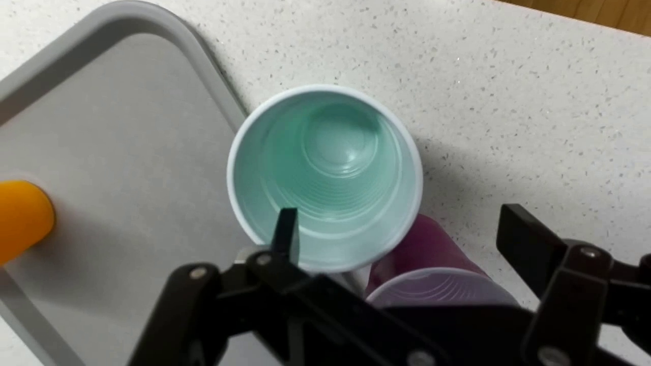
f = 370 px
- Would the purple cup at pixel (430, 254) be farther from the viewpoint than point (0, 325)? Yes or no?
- No
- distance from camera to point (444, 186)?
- About 28.9 cm
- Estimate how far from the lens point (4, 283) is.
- About 34.4 cm
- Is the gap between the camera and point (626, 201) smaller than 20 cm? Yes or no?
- No
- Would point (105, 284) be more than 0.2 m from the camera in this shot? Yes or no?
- Yes
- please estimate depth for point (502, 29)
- About 25.4 cm
